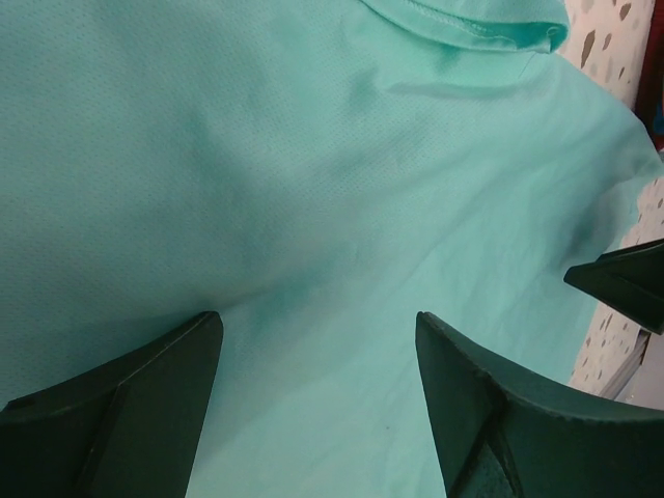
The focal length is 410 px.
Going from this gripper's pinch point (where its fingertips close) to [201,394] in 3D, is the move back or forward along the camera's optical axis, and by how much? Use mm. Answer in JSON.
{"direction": "back", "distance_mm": 22}

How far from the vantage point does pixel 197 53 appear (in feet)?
0.392

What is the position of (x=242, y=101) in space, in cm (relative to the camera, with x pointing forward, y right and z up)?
(13.2, -3.2, 5.0)

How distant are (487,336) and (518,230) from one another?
8.2 centimetres

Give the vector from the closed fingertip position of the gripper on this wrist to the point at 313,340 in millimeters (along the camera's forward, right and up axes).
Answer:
(38, -3, -16)

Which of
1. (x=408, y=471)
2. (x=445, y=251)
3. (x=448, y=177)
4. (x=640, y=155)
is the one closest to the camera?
(x=448, y=177)

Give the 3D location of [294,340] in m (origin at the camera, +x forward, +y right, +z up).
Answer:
(0.178, -0.020, -0.039)

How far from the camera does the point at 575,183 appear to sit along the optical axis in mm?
328

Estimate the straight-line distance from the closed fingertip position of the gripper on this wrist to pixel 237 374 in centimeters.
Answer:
4.3

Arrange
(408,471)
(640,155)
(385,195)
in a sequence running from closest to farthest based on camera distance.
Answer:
(385,195) → (408,471) → (640,155)

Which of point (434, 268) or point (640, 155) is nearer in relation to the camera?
point (434, 268)

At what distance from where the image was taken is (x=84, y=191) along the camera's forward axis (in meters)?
0.112

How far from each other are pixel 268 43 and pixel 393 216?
9.5 cm

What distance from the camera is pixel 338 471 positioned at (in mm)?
231

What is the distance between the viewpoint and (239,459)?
177 millimetres

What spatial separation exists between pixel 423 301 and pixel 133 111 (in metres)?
0.177

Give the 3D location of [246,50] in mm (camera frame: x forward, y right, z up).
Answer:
(128, -29, 64)

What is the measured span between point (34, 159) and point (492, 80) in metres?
0.198

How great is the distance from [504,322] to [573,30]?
8.19 inches

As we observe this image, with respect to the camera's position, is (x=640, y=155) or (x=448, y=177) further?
(x=640, y=155)

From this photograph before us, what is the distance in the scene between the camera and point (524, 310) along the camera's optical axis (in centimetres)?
33.4

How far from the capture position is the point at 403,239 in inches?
8.07

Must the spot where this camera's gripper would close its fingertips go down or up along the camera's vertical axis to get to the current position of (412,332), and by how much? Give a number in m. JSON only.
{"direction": "down", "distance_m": 0.022}

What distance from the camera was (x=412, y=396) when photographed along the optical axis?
10.15 inches

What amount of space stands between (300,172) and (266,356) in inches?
3.06

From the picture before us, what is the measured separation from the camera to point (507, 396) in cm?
7.5

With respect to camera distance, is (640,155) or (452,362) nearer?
(452,362)
